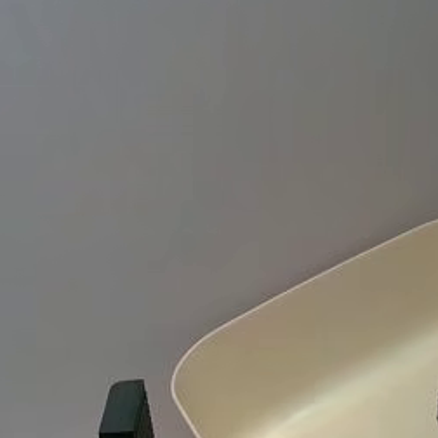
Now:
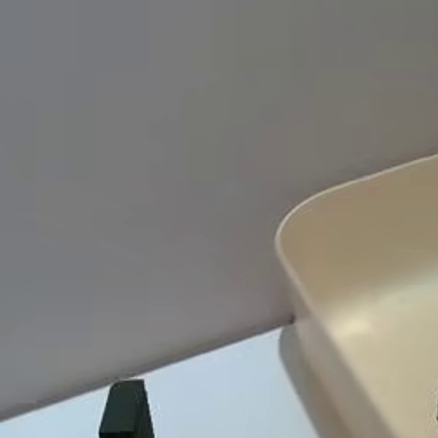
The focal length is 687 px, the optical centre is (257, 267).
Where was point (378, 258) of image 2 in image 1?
[278, 380]
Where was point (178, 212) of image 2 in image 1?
[84, 375]
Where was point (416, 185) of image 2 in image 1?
[296, 308]
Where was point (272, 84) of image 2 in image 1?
[146, 247]
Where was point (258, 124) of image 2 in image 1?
[141, 283]
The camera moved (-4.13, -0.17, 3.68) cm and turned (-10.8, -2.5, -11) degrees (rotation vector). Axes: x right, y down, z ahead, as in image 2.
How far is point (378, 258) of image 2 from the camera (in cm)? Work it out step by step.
In image 1: (278, 380)
Lens distortion: small
With the camera's turn undone = (278, 380) rotated by (10.8, 2.5, 11) degrees = (298, 255)
Parallax in x = 298 - 378 = -80 px
Pixels from centre = 298 - 257 = 41 px
Depth = (focal length * move right - pixels from centre * move ahead) / parallax = (687 * (-4.13) - 41 * 3.68) / (-80) = (-2837.31 - 150.88) / (-80) = -2988.19 / (-80) = 37.4 cm
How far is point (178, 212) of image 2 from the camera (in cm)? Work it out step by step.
In image 1: (84, 375)
Lens distortion: small
With the camera's turn undone = (84, 375) rotated by (10.8, 2.5, 11) degrees = (112, 214)
Parallax in x = 112 - 178 = -66 px
Pixels from centre = 112 - 257 = -145 px
Depth = (focal length * move right - pixels from centre * move ahead) / parallax = (687 * (-4.13) - (-145) * 3.68) / (-66) = (-2837.31 - (-533.6)) / (-66) = -2303.71 / (-66) = 34.9 cm
